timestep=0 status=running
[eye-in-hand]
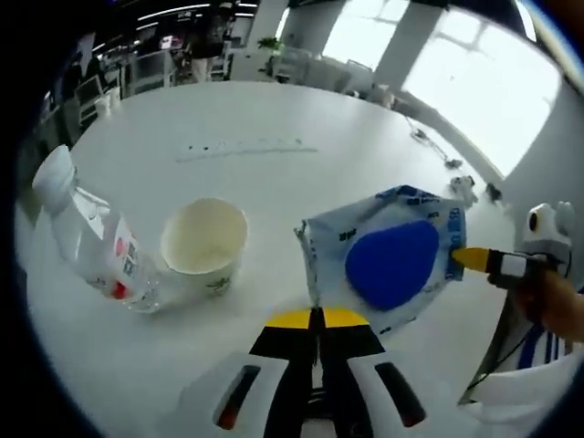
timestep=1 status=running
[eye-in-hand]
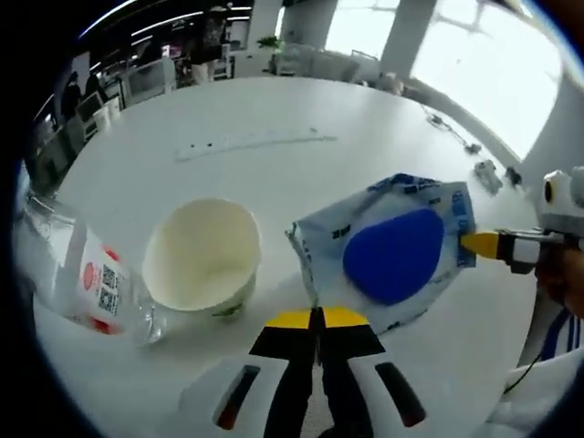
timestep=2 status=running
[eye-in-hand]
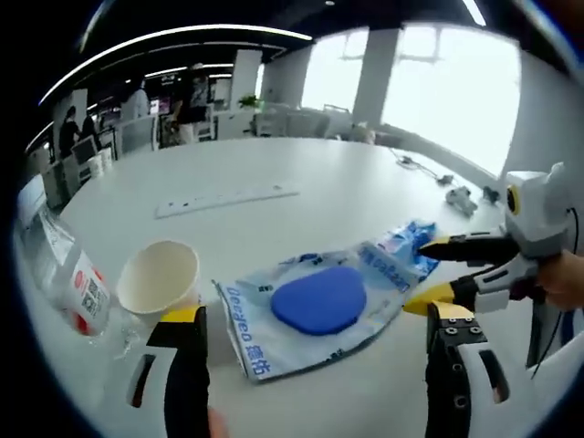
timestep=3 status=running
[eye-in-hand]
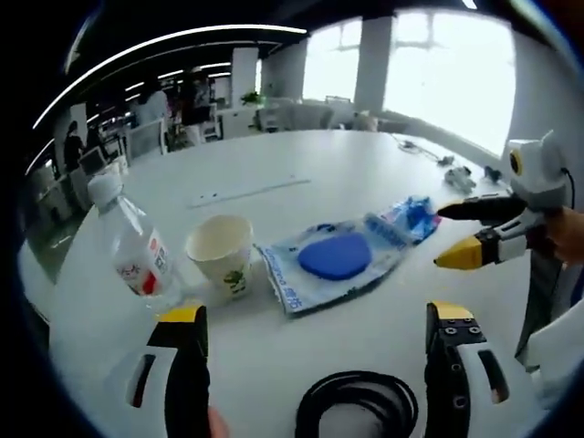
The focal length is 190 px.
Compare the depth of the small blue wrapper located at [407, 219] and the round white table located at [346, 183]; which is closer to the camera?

The small blue wrapper

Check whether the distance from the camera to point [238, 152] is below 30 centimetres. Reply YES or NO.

NO

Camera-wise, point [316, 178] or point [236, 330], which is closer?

Point [236, 330]

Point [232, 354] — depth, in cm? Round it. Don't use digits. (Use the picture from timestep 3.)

Sixteen centimetres

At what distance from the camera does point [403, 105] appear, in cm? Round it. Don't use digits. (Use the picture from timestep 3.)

One hundred ninety-eight centimetres

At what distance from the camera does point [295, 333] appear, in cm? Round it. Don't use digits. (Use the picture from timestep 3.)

Eighteen centimetres

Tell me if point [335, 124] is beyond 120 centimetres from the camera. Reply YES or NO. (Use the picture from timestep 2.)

YES

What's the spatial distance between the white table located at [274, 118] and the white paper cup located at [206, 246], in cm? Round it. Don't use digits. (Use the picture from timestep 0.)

Forty centimetres

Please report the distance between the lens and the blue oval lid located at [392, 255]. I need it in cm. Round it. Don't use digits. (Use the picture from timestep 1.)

Fifteen centimetres

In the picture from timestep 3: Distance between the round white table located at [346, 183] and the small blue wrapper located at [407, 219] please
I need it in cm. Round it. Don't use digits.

Twenty centimetres

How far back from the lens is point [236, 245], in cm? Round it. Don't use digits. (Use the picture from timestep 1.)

Twelve centimetres

